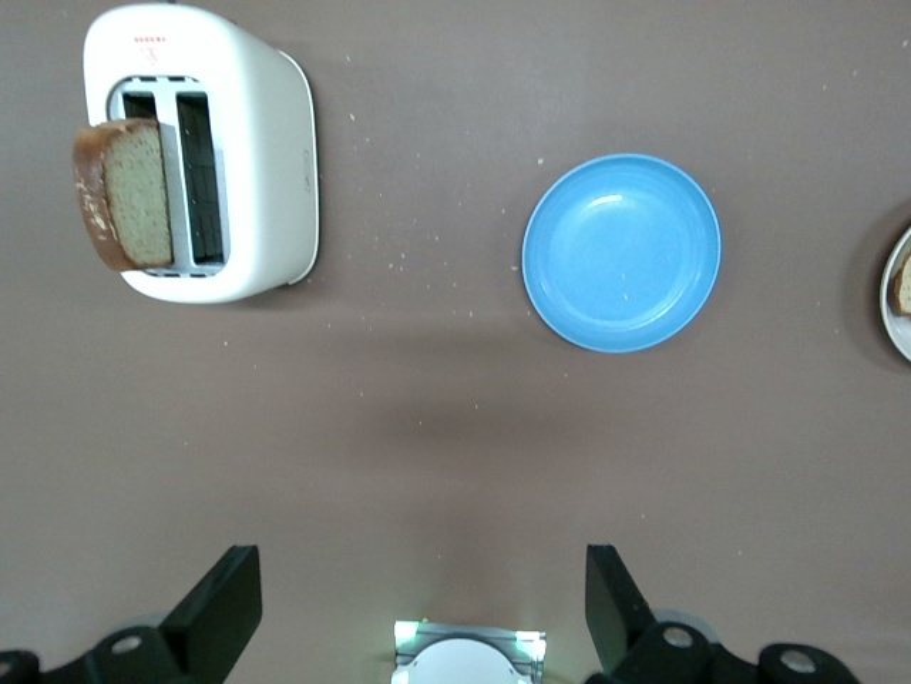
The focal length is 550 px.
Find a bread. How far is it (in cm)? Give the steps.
Pixel: (118, 164)
Endpoints: (113, 122), (130, 267)
Size in the image = √((130 - 113)² + (267 - 122)²) = 146 px
Real size ≈ 9.8 cm
Depth = focal length × real size / size in the image = 550 × 9.8 / 146 = 36.9 cm
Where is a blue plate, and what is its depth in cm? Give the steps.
Pixel: (621, 250)
Endpoints: (523, 252), (719, 252)
Size in the image = 719 - 523 = 196 px
Real size ≈ 19.7 cm
Depth = focal length × real size / size in the image = 550 × 19.7 / 196 = 55.3 cm
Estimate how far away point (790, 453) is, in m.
0.622
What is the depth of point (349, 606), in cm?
71.5
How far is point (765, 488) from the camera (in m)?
0.635
